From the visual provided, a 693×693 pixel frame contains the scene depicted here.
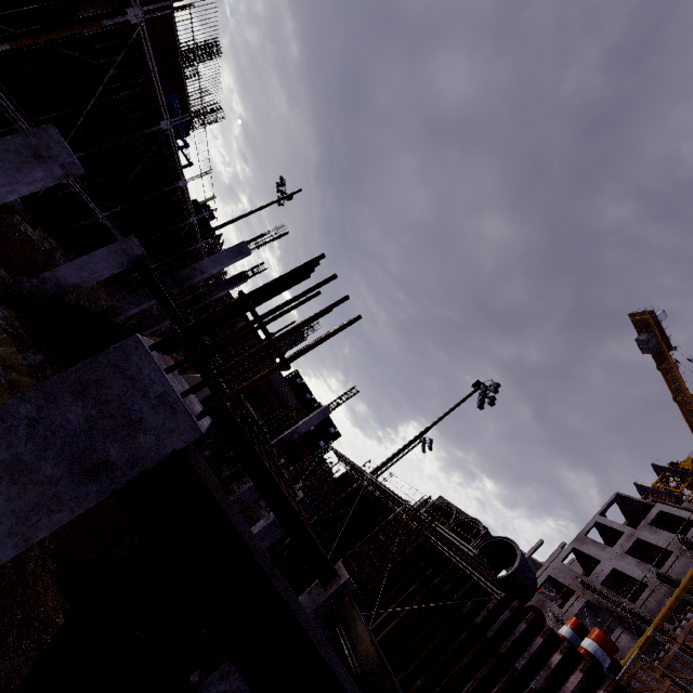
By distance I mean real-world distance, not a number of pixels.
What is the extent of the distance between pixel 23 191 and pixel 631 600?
50.6 meters

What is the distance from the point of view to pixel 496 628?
895 cm

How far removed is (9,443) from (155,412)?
0.59 metres

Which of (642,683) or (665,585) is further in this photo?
(665,585)

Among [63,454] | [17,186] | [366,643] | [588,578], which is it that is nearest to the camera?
[63,454]

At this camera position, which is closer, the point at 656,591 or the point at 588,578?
the point at 656,591

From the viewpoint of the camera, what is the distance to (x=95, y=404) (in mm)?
1654

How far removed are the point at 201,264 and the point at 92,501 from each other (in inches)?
634

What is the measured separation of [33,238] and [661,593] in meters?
47.2

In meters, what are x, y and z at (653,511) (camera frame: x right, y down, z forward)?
(30.54, 16.43, 34.47)

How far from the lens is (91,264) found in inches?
409

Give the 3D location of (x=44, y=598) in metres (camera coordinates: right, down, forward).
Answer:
(-5.77, 4.82, 6.63)

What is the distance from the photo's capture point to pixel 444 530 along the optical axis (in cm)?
1076

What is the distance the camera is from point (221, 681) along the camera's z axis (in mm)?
6305

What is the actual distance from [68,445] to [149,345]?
0.57 metres

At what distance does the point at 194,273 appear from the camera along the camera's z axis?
52.3 feet

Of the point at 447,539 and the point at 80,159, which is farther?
the point at 80,159

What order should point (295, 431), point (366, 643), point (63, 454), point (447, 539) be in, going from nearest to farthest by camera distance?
point (63, 454), point (366, 643), point (447, 539), point (295, 431)

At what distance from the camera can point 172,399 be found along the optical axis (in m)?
1.75

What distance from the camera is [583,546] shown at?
1387 inches

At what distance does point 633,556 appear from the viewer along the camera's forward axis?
117ft

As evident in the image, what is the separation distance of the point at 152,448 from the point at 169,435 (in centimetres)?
10

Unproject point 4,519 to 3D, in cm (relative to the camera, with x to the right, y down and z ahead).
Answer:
(-150, 76, 152)
